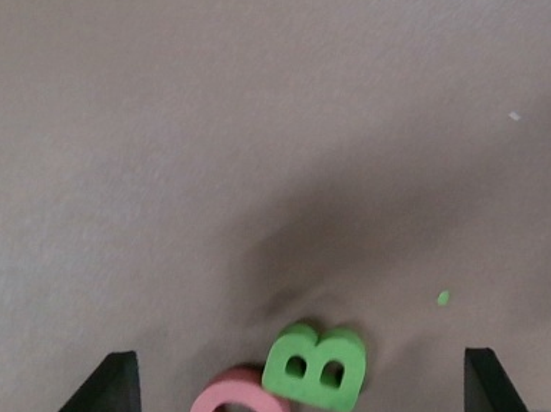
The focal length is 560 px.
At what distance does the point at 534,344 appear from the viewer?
0.176m

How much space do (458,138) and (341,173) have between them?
0.125ft

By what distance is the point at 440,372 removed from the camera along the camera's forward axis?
0.601 ft

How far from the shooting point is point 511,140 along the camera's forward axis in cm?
16.2

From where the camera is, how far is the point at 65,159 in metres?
0.187

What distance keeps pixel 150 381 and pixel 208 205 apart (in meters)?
0.066

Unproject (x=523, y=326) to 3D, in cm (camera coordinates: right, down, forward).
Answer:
(8.0, 3.9, 17.5)

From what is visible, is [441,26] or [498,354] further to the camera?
[498,354]

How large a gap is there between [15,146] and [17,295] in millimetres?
51

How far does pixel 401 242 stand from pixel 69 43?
0.122 m

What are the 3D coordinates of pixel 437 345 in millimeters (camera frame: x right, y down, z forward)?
(53, 46, 181)

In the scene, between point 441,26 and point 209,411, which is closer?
point 441,26

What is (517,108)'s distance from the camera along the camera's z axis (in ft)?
0.523

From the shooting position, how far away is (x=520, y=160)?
0.163m

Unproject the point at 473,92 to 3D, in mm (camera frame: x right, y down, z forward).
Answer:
(60, -34, 161)

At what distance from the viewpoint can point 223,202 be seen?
0.596 ft

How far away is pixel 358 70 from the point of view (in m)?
0.165

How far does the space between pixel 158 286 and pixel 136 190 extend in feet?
0.108

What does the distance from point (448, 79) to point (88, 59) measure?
0.370ft

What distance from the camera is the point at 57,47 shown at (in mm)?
179
